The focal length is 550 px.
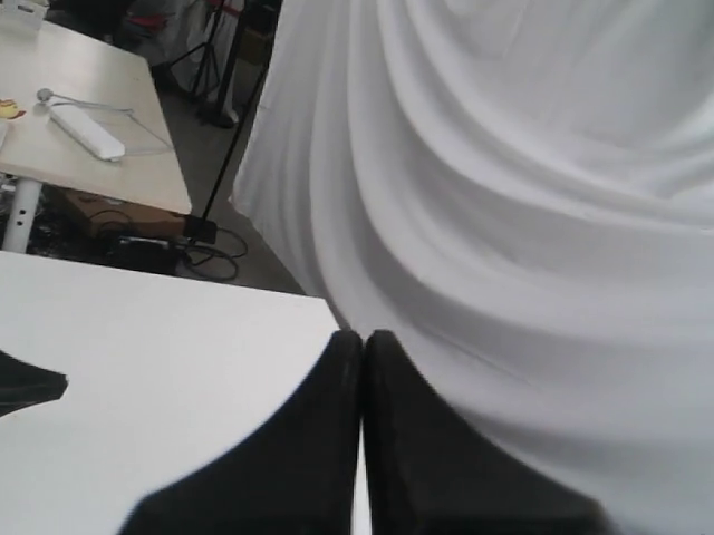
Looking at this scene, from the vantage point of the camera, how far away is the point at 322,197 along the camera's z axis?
2256 mm

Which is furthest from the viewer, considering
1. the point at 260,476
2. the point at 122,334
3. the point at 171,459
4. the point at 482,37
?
the point at 482,37

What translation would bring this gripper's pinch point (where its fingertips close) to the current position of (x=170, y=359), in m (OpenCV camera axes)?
(-0.309, 0.156, 0.794)

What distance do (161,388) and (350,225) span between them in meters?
1.279

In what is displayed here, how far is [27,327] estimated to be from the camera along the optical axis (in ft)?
2.754

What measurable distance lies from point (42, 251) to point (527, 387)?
2.101m

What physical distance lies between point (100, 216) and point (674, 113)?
243.3 centimetres

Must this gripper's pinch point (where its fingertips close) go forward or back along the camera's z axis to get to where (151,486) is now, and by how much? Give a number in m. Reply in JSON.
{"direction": "forward", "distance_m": 0.568}

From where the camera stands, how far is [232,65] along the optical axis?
452.0 centimetres

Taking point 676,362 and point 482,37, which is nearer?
point 676,362

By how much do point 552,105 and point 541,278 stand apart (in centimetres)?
43.5

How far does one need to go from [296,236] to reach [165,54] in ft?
11.003

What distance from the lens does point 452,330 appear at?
5.092 feet

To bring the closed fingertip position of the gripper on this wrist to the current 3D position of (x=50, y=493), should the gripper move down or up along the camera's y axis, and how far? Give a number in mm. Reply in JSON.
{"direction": "down", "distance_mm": 247}

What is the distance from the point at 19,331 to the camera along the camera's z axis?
826mm

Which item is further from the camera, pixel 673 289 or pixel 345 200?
pixel 345 200

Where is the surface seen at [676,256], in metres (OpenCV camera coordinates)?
(0.619, 0.023, 1.074)

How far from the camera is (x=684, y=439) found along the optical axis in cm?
103.1

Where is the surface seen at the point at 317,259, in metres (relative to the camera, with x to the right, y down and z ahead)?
(-0.159, 0.057, 2.246)

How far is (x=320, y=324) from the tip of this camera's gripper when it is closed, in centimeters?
111.0

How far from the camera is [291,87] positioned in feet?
8.473

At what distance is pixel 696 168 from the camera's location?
1.068m

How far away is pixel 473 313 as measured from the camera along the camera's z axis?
1.476 metres

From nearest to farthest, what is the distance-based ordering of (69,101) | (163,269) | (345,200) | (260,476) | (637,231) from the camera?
(260,476)
(637,231)
(69,101)
(345,200)
(163,269)

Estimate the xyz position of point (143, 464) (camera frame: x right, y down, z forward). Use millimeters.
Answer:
(-274, 282, 713)

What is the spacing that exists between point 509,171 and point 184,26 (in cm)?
433.7

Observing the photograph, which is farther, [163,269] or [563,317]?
[163,269]
